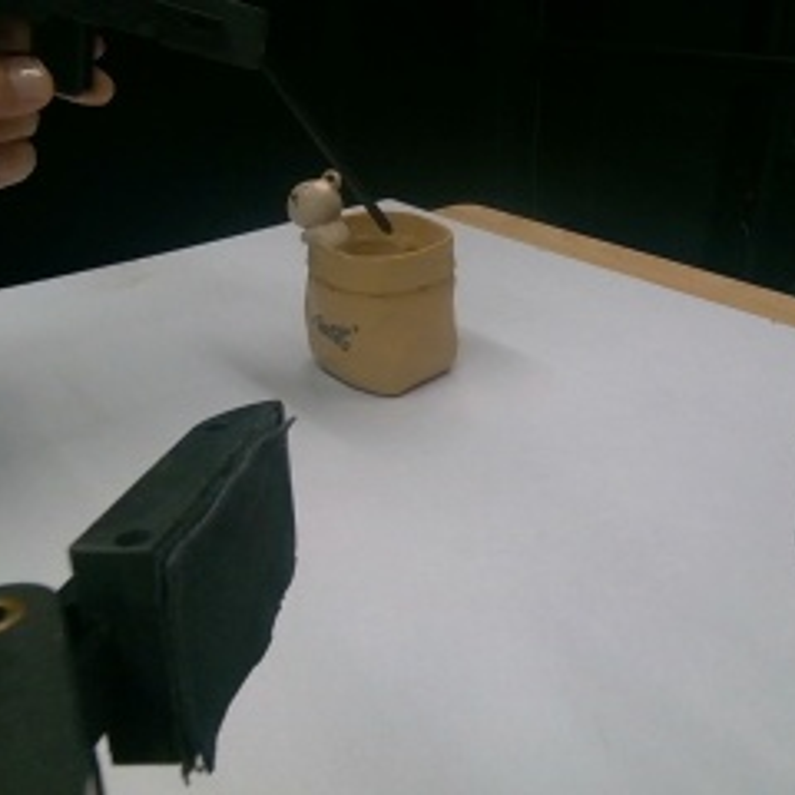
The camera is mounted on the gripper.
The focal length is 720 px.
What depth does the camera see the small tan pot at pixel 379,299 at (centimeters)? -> Around 35.1 cm
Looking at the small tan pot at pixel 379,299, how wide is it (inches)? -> Around 3.0 in
